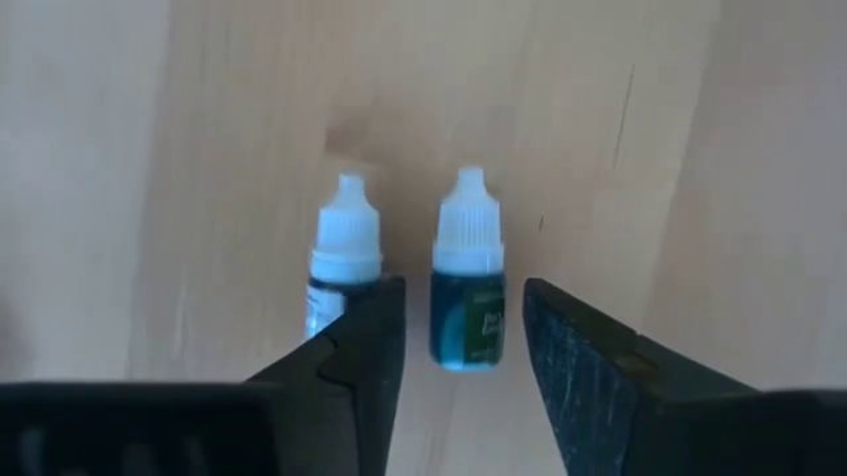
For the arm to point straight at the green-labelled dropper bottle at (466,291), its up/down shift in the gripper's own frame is one centimetre up.
